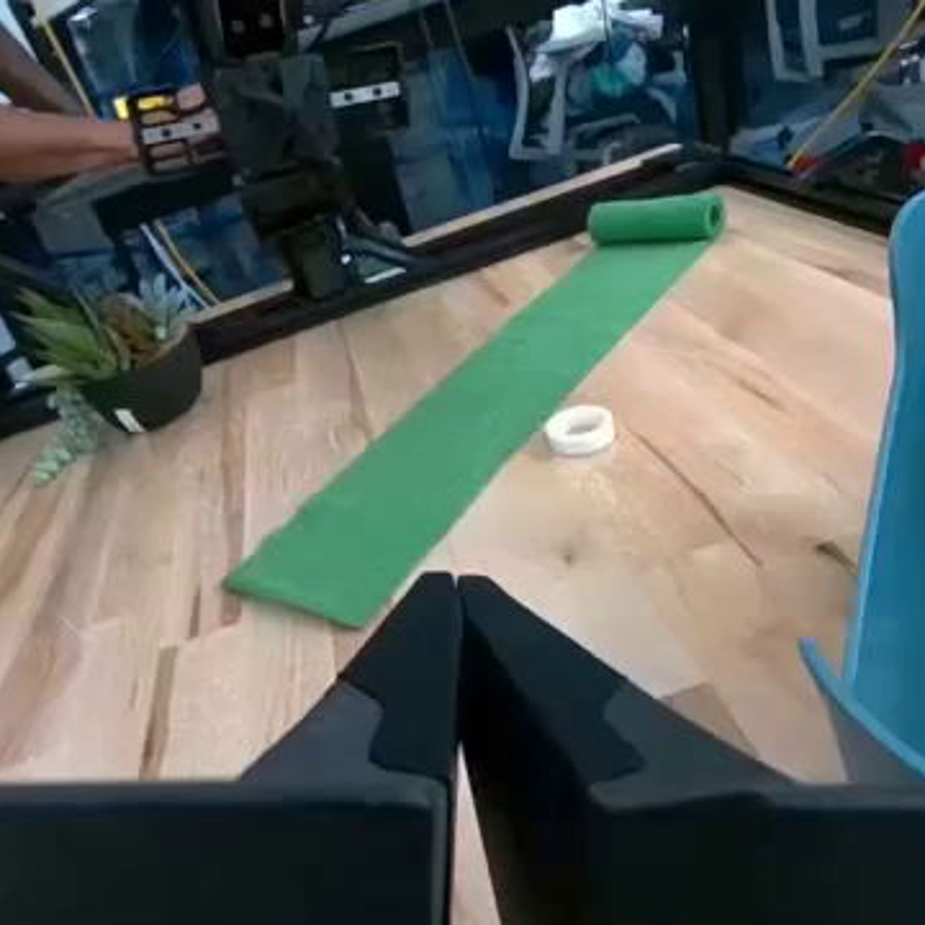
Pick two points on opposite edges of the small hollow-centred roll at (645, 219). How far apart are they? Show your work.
Physical span ≈ 10.3 cm
Opposite edges: (589, 223), (722, 215)
Span in the image = √((722 - 589)² + (223 - 215)²) = 133 px
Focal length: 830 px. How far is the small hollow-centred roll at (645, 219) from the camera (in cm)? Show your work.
Depth = focal length · physical span / span in the image = 830 · 10.3 / 133 = 64.3 cm
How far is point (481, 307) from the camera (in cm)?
66.0
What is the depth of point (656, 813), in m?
0.05
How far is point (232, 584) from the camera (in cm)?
43.0
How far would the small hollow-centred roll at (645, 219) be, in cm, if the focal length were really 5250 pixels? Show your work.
Depth = focal length · physical span / span in the image = 5250 · 10.3 / 133 = 406.6 cm
